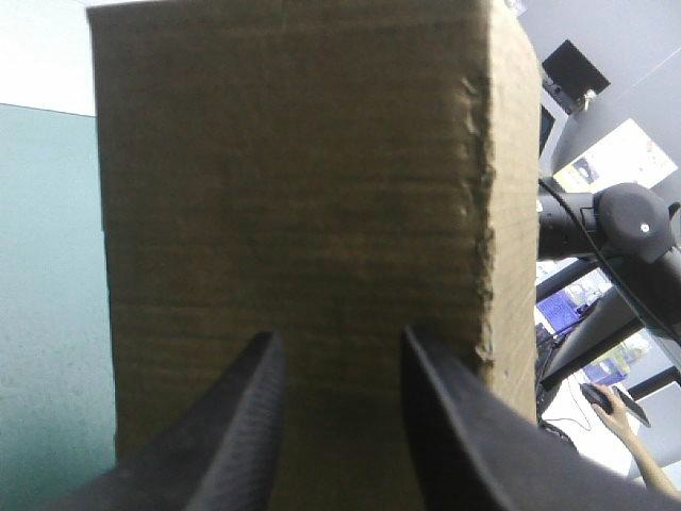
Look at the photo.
Q1. how far away is the point at (283, 307) from the camera in this shot
[A] 12.6 cm [B] 8.9 cm
A1. A

Q2. How far away does the point at (305, 162) sit from the point where this was shot?
[A] 17.0 cm [B] 12.0 cm [C] 5.9 cm [D] 8.4 cm
A2. B

Q3. Give the depth of the point at (616, 70) relative to the camera.
[A] 133.6 cm [B] 201.9 cm
A3. B

Q4. Say which is nearer to the lens: the point at (190, 241) or the point at (635, 141).
[A] the point at (635, 141) [B] the point at (190, 241)
A4. B

Q5. Does the point at (321, 357) sit beyond the 5 cm mark from the camera?
[A] Yes [B] No
A5. A

Q6. What is the depth value of the point at (90, 464)?
[A] 10.0 cm [B] 77.7 cm [C] 19.8 cm [D] 39.2 cm
A6. D

